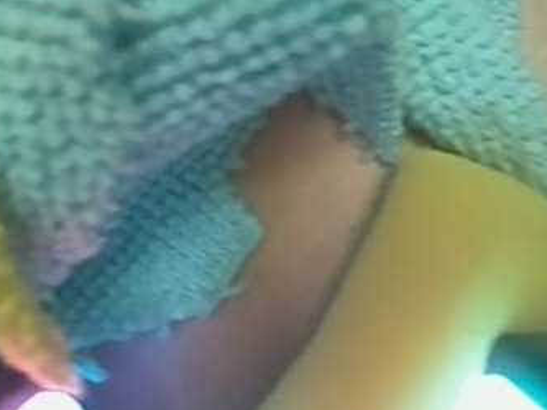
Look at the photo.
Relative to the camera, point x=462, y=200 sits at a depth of 7 centimeters.
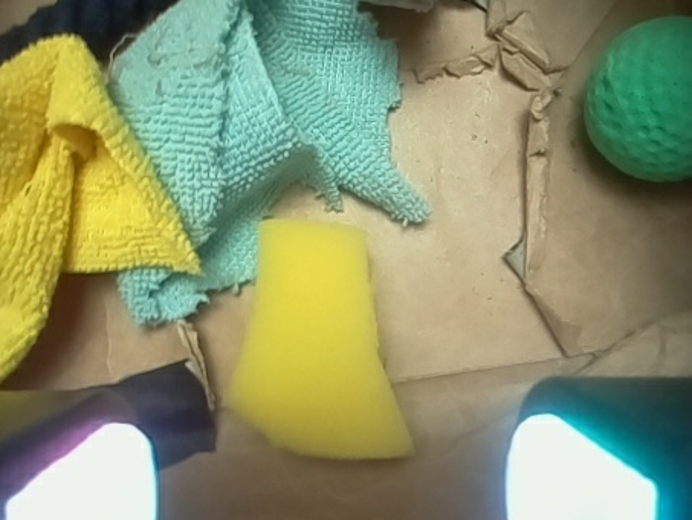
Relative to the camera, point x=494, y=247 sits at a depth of 15 centimeters.
